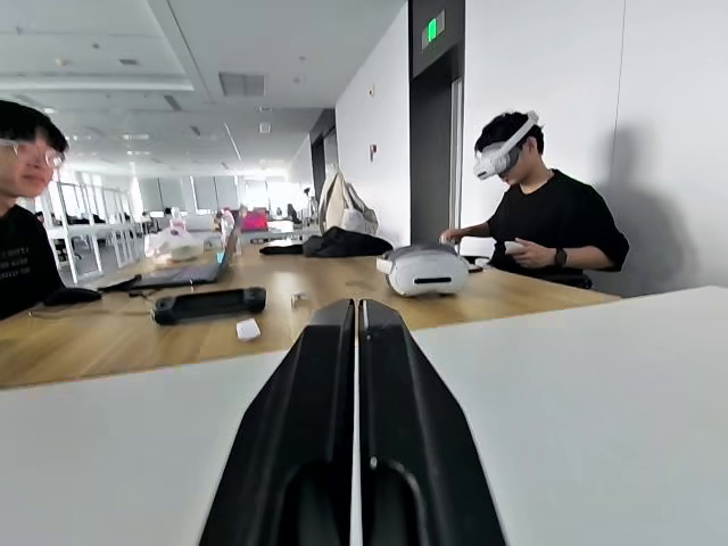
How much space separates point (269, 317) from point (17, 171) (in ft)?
2.28

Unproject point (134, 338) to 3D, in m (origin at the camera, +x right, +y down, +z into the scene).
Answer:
(-0.373, 0.072, 0.555)

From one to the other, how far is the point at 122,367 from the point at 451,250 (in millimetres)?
617

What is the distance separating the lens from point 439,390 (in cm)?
6.3

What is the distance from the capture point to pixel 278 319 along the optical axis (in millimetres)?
628

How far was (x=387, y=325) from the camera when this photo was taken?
0.254ft

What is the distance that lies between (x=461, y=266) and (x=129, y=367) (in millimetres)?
602

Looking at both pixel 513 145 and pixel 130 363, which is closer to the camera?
pixel 130 363

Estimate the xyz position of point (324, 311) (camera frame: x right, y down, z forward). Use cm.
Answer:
(-1.1, 0.5, 8.7)

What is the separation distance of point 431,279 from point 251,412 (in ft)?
2.22

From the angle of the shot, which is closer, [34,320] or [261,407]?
[261,407]

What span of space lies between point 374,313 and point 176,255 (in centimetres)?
150.8

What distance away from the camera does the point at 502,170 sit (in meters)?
1.20

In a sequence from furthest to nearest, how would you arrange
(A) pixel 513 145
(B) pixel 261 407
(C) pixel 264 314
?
(A) pixel 513 145
(C) pixel 264 314
(B) pixel 261 407

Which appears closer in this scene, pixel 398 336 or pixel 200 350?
pixel 398 336

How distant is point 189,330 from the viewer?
1.911 ft

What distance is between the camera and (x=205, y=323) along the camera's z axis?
24.11 inches

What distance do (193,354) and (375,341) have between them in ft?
1.61

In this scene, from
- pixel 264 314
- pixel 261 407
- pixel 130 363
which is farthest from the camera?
pixel 264 314

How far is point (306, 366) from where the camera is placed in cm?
6.5

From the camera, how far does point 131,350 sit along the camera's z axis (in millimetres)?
509

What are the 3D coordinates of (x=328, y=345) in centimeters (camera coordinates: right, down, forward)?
(-0.8, 1.1, 7.1)

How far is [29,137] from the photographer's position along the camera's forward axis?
767mm
